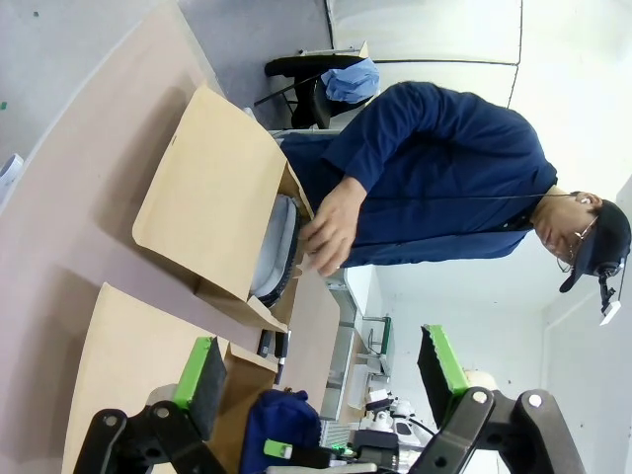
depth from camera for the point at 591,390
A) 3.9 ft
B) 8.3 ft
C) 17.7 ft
B

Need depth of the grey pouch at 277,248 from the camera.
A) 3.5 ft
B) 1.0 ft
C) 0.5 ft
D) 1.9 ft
D

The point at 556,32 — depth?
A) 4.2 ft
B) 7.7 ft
B

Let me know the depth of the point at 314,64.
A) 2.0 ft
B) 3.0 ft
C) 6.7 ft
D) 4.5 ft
C

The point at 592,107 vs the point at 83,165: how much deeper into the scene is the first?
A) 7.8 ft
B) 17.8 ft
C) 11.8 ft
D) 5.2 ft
A

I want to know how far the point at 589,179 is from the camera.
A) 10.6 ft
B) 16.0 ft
A

